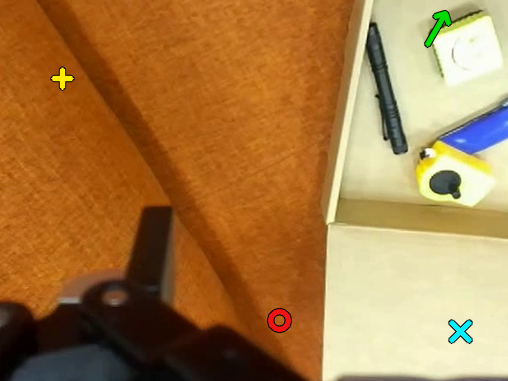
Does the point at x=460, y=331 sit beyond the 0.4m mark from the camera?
Yes
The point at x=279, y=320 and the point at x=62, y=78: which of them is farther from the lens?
point at x=279, y=320
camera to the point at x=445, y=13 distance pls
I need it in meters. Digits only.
0.609
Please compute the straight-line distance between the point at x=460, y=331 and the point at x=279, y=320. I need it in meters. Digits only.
0.199
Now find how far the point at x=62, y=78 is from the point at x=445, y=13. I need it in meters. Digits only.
0.350
